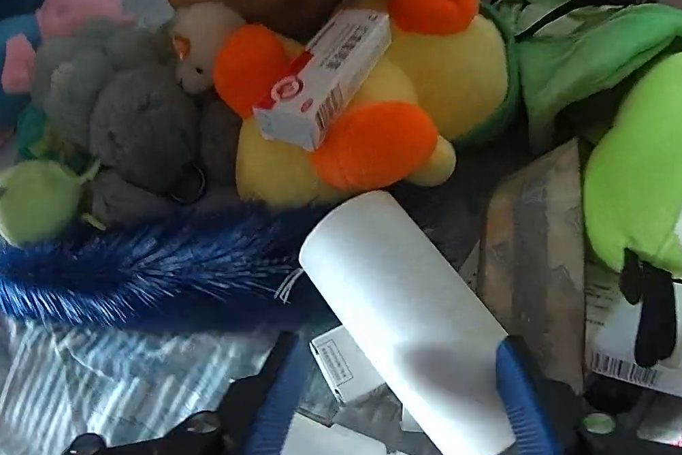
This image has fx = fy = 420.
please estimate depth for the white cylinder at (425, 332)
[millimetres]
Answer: approximately 134 millimetres
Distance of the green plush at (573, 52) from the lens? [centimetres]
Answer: approximately 19.0 centimetres
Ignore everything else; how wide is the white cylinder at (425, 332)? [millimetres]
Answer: approximately 43 millimetres
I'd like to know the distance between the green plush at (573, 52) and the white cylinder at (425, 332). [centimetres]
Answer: approximately 16.2 centimetres
